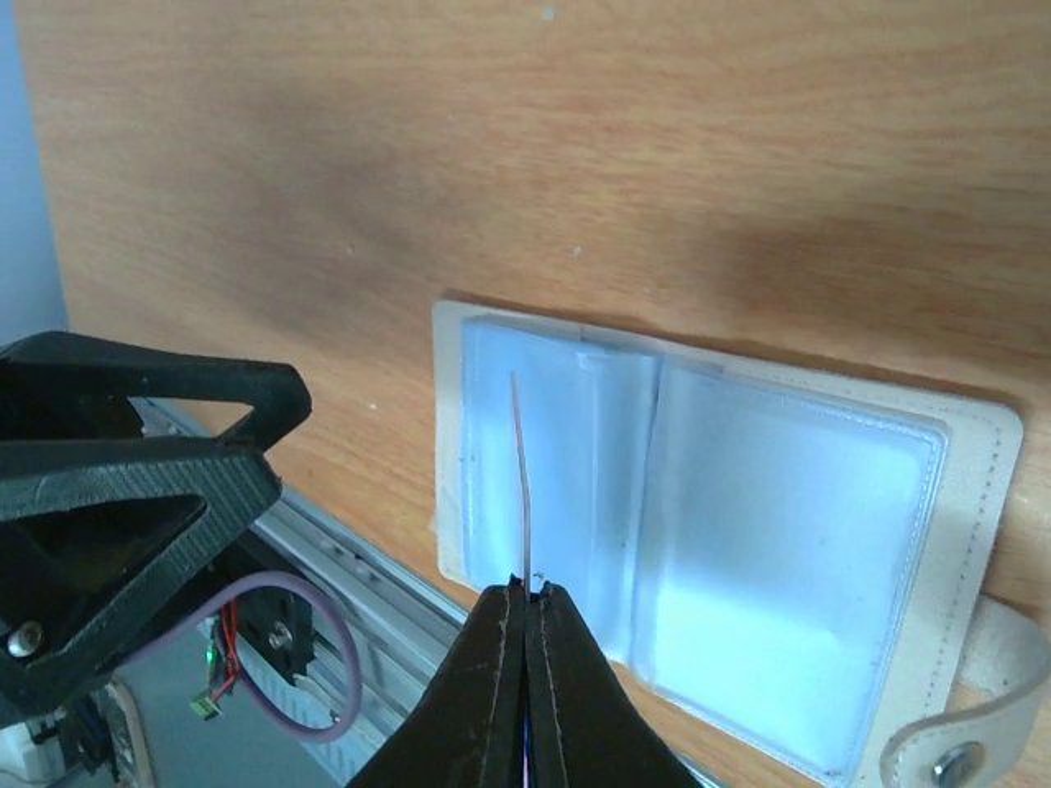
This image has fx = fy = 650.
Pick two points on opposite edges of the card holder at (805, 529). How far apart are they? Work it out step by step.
True size ≈ 16.8 cm
Opposite edges: (438, 502), (1019, 616)
Size in pixels = √((1019 - 438)² + (616 - 502)²) = 592 px
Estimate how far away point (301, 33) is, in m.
0.23
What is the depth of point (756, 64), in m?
0.14
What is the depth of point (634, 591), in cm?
18.3
